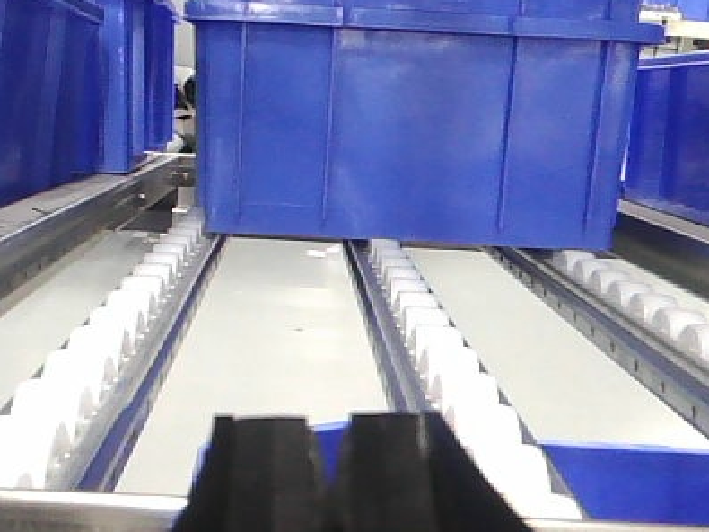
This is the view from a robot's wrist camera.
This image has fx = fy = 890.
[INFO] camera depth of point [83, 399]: 32.9 cm
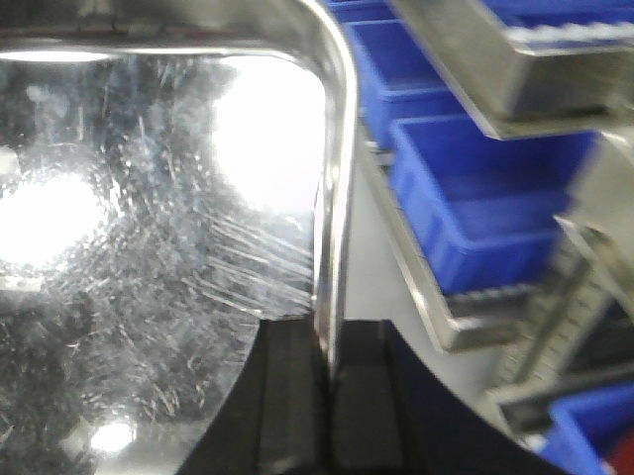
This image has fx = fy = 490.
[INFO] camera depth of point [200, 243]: 16.4 cm
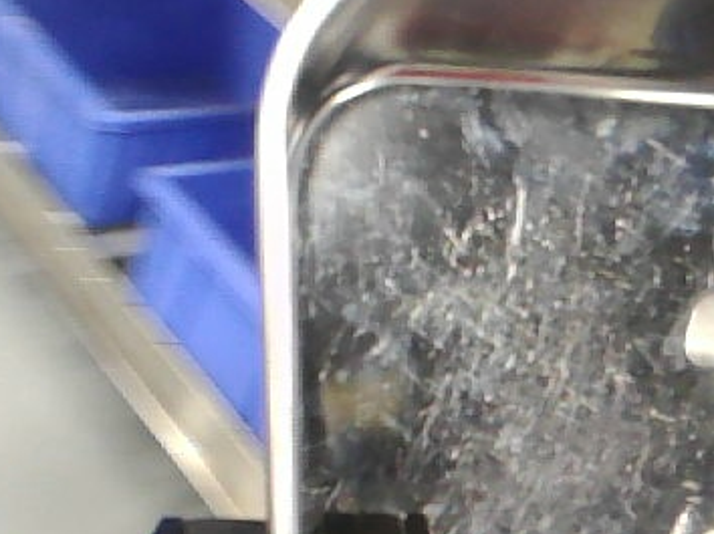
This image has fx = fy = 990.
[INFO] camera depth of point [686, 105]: 17.7 cm
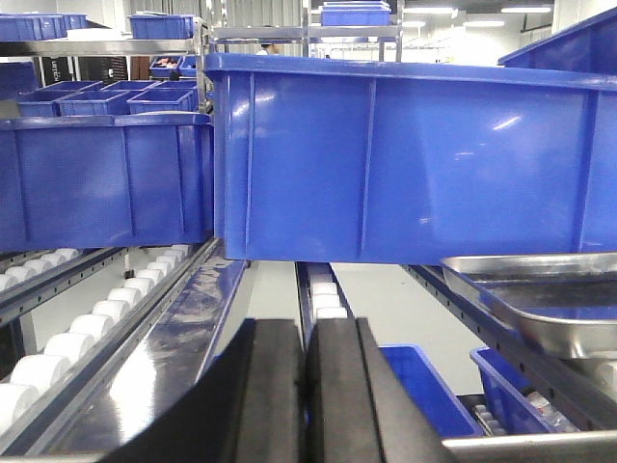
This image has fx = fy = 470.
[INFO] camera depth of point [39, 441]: 25.2 cm
